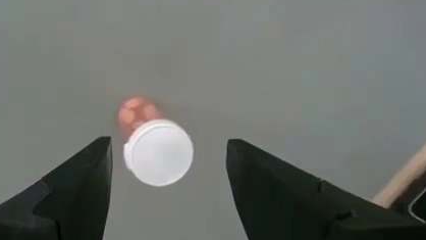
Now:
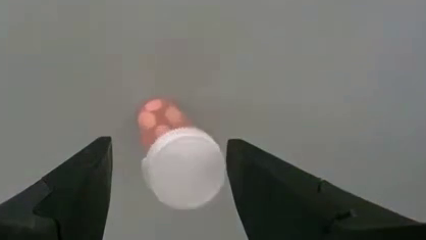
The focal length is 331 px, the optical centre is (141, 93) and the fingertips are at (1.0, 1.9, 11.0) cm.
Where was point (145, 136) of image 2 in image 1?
[124, 130]
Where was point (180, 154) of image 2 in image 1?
[155, 141]
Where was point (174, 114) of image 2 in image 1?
[150, 110]
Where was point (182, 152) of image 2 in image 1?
[157, 139]
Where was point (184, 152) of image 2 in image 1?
[159, 138]
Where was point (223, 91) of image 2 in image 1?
[193, 94]
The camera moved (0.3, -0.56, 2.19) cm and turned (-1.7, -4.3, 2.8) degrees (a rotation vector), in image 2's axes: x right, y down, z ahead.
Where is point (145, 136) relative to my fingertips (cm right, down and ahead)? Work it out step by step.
Match in image 1: (124, 130)
Lens distortion: small
Corrected for the turn = (124, 130) rotated by (1.7, 4.3, -2.8) degrees = (150, 120)
Shift in y = 120 − 136 = -16 px
Pixels from centre = 120 − 93 = 27 px
Depth = (focal length × move down − pixels from centre × move ahead) / shift = (331 × (-0.56) − 27 × 2.19) / (-16) = (-185.36 − 59.13) / (-16) = -244.49 / (-16) = 15.3 cm
Right of the camera = (x − centre x) × depth / focal length = (145 − 141) × 15.3 / 331 = 0.2 cm
Down from the camera = (y − centre y) × depth / focal length = (136 − 93) × 15.3 / 331 = 2.0 cm
From the fingertips = (right, down, depth) − fingertips = (0.2, 2.0, 15.3) − (1.0, 1.9, 11.0) = (-0.8, 0.1, 4.3) cm
Would the fingertips close on that exact spot? no
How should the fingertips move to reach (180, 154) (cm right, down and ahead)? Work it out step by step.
Match in image 1: (155, 141)
Lens distortion: small
Corrected for the turn = (155, 141) rotated by (1.7, 4.3, -2.8) degrees = (182, 130)
Shift in y = 130 − 154 = -24 px
Pixels from centre = 130 − 93 = 37 px
Depth = (focal length × move down − pixels from centre × move ahead) / shift = (331 × (-0.56) − 37 × 2.19) / (-24) = (-185.36 − 81.03) / (-24) = -266.39 / (-24) = 11.1 cm
Right of the camera = (x − centre x) × depth / focal length = (180 − 141) × 11.1 / 331 = 1.3 cm
Down from the camera = (y − centre y) × depth / focal length = (154 − 93) × 11.1 / 331 = 2.0 cm
From the fingertips = (right, down, depth) − fingertips = (1.3, 2.0, 11.1) − (1.0, 1.9, 11.0) = (0.3, 0.1, 0.1) cm
Would the fingertips close on that exact spot? yes
